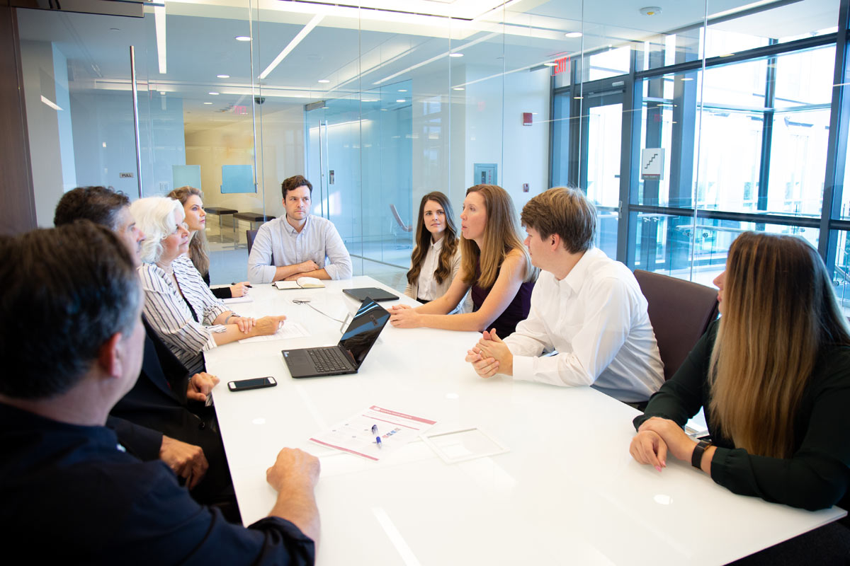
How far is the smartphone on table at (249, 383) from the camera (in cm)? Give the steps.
Endpoints: (228, 387), (276, 381)
True size ≈ 16.3 cm
Size in the image = √((276 − 228)² + (387 − 381)²) = 48 px
Focal length ≈ 590 px
Depth = focal length × true size / size in the image = 590 × 16.3 / 48 = 200.4 cm
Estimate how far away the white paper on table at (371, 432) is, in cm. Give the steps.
Endpoints: (309, 439), (434, 421)
True size ≈ 34.2 cm
Size in the image = √((434 − 309)² + (439 − 421)²) = 126 px
Depth = focal length × true size / size in the image = 590 × 34.2 / 126 = 160.1 cm
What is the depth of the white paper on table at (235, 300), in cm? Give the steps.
Endpoints: (221, 301), (252, 298)
True size ≈ 18.3 cm
Size in the image = √((252 − 221)² + (301 − 298)²) = 31 px
Depth = focal length × true size / size in the image = 590 × 18.3 / 31 = 348.3 cm
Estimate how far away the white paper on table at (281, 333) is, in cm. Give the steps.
Endpoints: (239, 341), (308, 333)
True size ≈ 31.9 cm
Size in the image = √((308 − 239)² + (341 − 333)²) = 69 px
Depth = focal length × true size / size in the image = 590 × 31.9 / 69 = 272.8 cm
